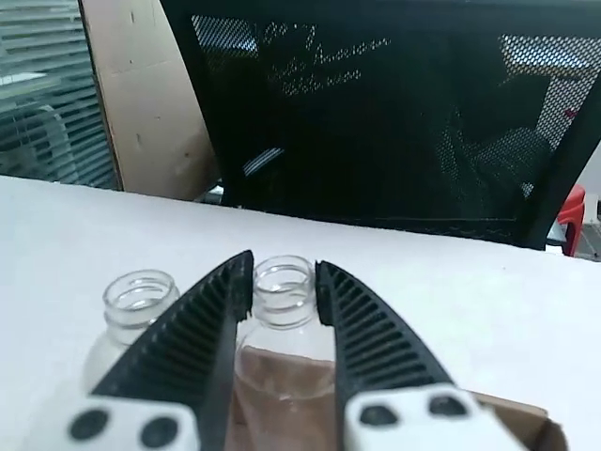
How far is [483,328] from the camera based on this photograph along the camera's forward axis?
27.6 centimetres

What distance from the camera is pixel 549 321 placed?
28.5 centimetres

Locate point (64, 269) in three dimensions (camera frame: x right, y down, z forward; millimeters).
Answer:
(-188, 33, 327)

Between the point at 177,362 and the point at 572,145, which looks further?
the point at 572,145

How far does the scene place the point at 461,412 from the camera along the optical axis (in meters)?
0.077

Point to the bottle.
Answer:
(282, 310)

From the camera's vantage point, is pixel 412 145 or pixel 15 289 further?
pixel 412 145

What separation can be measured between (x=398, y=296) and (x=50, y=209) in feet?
1.116

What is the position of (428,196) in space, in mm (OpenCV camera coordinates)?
(149, -36, 528)

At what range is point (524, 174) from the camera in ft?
1.627

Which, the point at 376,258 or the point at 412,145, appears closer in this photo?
the point at 376,258

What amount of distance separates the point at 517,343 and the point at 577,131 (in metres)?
0.300

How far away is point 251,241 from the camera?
363 millimetres

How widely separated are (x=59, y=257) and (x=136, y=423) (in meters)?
0.318

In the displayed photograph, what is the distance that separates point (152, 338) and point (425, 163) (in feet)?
1.481

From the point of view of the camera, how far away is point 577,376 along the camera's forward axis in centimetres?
24.4

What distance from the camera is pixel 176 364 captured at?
92mm

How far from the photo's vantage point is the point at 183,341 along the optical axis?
99 millimetres
